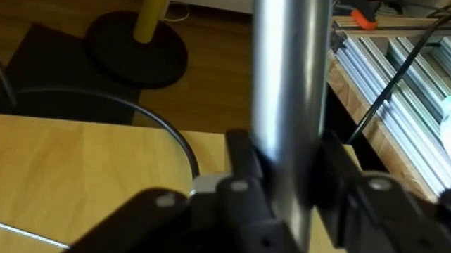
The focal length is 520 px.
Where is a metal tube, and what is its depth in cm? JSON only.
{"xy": [296, 13], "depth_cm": 13.3}
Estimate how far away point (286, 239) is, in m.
0.098
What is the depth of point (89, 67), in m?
1.574
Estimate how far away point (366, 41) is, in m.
0.689
